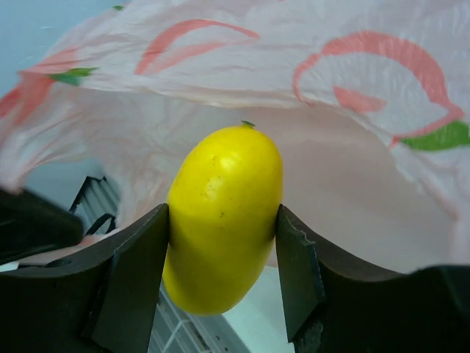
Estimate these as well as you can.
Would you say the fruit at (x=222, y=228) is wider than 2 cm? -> yes
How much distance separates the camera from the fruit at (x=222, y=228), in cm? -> 12.3 cm or so.
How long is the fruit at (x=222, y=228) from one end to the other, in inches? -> 3.7 in or so.
